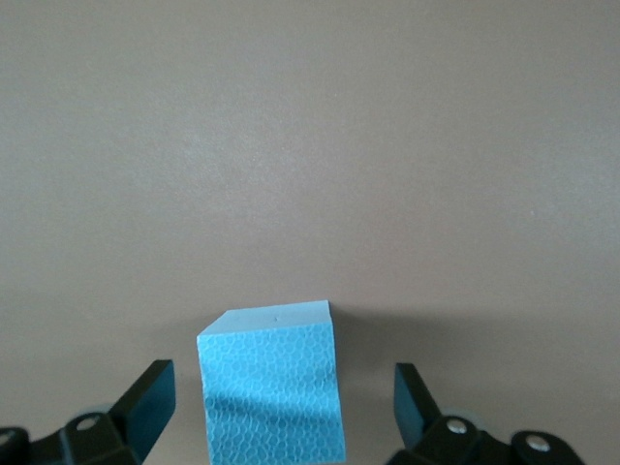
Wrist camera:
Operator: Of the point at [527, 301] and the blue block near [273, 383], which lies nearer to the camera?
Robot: The blue block near [273, 383]
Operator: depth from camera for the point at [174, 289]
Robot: 0.216 m
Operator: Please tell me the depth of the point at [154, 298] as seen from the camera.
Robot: 0.216 m
